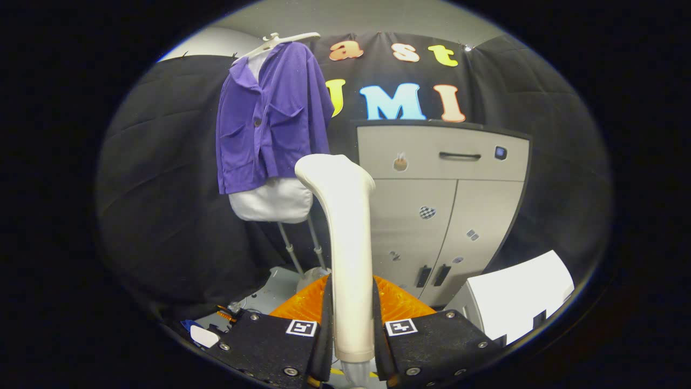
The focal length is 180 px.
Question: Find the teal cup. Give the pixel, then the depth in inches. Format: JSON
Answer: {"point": null, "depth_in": null}

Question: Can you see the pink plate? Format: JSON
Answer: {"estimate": false}

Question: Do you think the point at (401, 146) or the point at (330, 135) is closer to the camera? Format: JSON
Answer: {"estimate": "point at (401, 146)"}

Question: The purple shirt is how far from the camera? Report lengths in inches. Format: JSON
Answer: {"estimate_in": 15.2}

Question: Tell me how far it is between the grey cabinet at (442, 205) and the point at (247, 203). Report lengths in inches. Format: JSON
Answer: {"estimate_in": 22.0}

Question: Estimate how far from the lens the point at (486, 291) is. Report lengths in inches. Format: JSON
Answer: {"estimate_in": 12.9}

